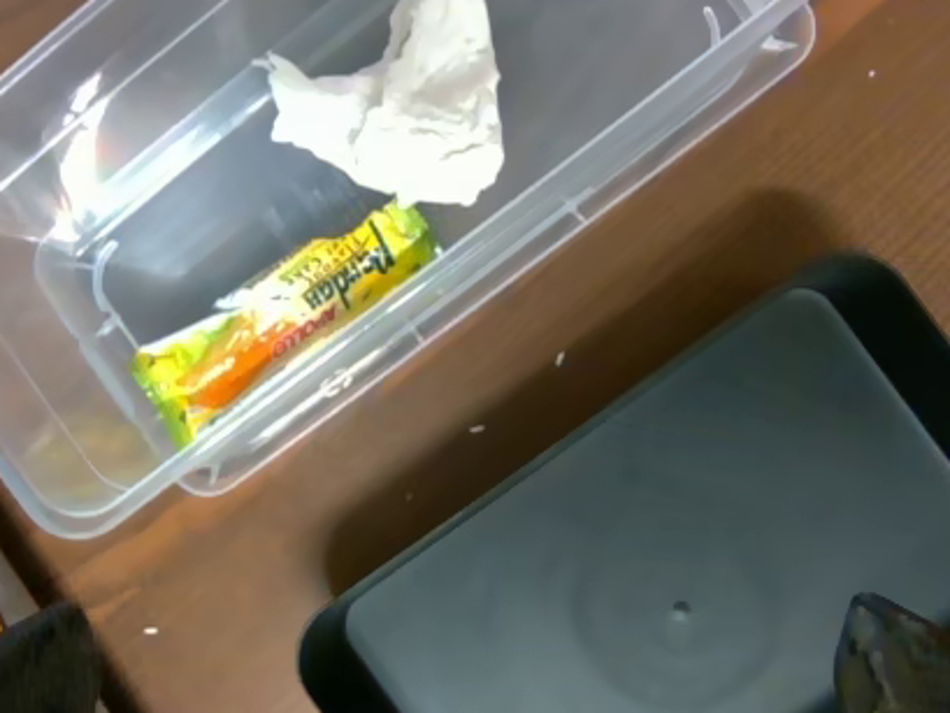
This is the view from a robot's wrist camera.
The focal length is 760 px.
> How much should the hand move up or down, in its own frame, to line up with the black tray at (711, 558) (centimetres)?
It's 12.2 cm down.
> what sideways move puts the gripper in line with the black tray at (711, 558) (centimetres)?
Just about 10.7 cm right.
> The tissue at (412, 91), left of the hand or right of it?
Left, judging by the image.
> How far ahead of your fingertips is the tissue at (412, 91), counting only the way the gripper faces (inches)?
Still 9.4 in.
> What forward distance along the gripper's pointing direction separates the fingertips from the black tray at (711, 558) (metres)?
Looks like 0.185 m.
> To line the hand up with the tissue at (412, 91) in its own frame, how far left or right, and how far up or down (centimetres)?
It's 1.6 cm left and 5.6 cm up in the gripper's frame.
